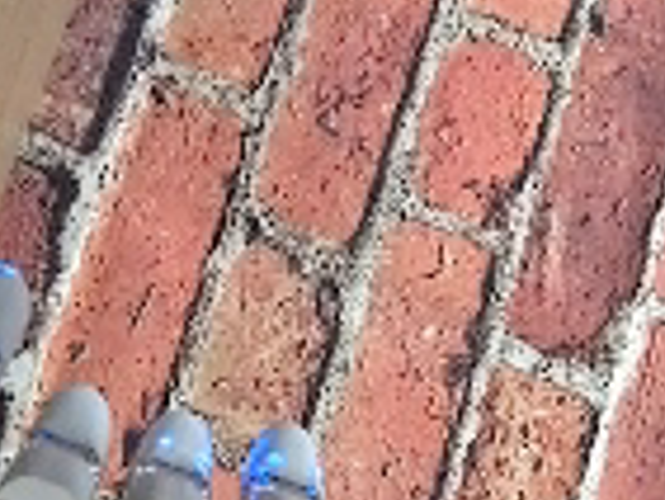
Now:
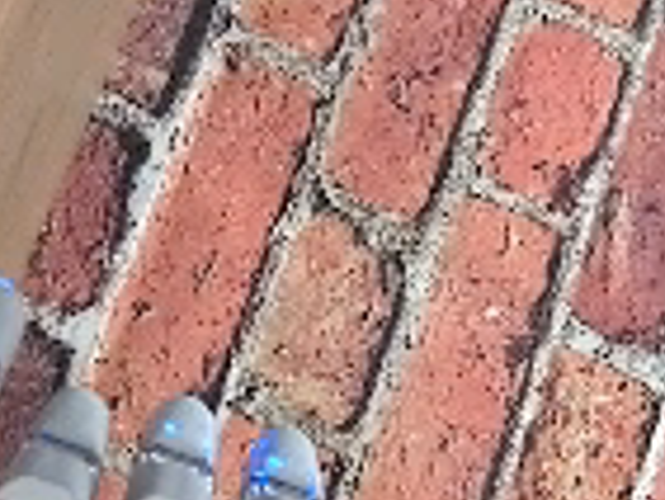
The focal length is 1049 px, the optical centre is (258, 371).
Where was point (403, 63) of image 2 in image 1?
[331, 87]
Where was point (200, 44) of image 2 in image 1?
[125, 79]
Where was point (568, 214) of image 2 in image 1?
[501, 231]
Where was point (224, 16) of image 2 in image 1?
[148, 49]
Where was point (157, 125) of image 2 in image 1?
[86, 162]
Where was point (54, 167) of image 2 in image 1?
out of view
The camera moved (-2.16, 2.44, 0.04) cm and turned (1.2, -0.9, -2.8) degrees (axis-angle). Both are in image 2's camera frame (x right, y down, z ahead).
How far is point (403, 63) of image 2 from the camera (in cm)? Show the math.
Match in image 1: (331, 87)
Lens distortion: small, but non-square pixels can throw off triangulation
Depth by eye: about 51.8 cm
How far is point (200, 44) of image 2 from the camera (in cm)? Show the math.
Match in image 1: (125, 79)
Lens distortion: small, but non-square pixels can throw off triangulation
Depth by eye: about 51.0 cm
